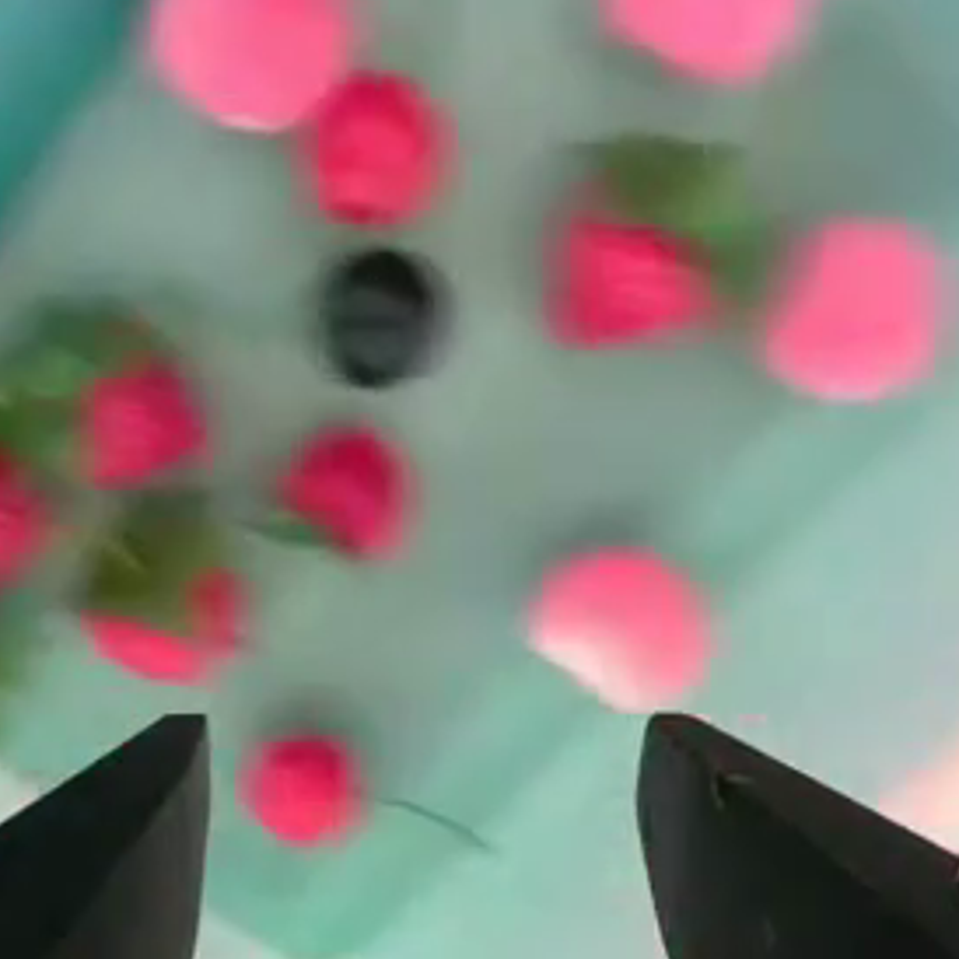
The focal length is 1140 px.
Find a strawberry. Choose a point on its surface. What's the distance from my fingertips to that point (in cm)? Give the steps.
Where the fingertips would meet: at (433, 773), depth: about 11.0 cm
Strawberry: at (344, 488), depth: about 22.9 cm
Forward = object depth - fingertip depth = 22.9 - 11.0 = 11.9 cm
Right of the fingertips: about -0.7 cm
Down from the fingertips: about -3.6 cm
Distance = sqrt(forward^2 + right^2 + down^2) = sqrt(11.9^2 + (-0.7)^2 + (-3.6)^2) = 12.5 cm
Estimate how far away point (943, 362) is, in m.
0.227
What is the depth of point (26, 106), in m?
0.211
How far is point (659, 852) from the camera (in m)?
0.101
